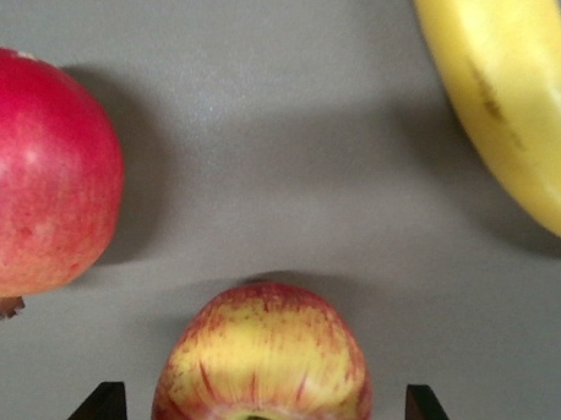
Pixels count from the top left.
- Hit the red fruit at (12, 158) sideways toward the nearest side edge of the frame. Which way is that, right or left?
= left
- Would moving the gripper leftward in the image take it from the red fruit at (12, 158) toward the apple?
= no
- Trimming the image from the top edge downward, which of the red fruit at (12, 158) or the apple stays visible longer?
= the apple
